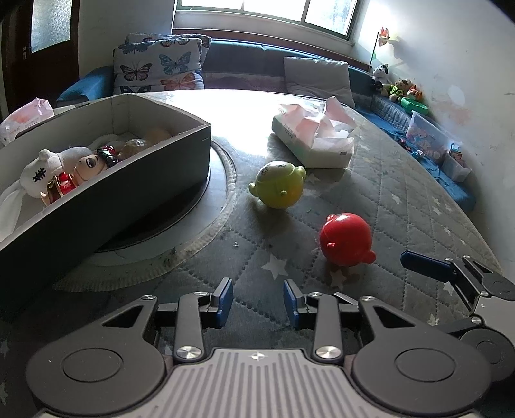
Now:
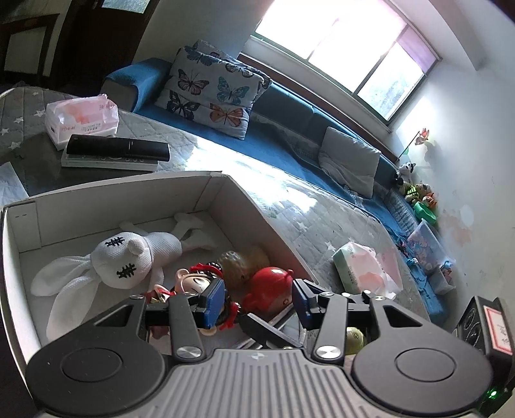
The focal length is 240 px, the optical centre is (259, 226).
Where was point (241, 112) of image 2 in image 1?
[192, 76]
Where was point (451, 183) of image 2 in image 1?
[429, 70]
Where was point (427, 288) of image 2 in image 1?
[442, 176]
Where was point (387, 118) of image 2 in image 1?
[344, 33]
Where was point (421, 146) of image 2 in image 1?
[387, 46]
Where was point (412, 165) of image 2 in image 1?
[385, 66]
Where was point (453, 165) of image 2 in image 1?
[423, 52]
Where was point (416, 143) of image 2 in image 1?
[380, 44]
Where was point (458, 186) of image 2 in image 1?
[436, 70]
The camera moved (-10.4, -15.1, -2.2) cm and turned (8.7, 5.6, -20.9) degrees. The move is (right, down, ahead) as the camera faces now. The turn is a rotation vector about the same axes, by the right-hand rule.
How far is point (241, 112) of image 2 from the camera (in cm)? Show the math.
Match in image 1: (192, 76)
Lens distortion: too large to triangulate
Depth by eye ≈ 141.1 cm
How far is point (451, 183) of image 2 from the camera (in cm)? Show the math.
Match in image 1: (429, 70)
Lens distortion: too large to triangulate
Depth by eye ≈ 170.9 cm
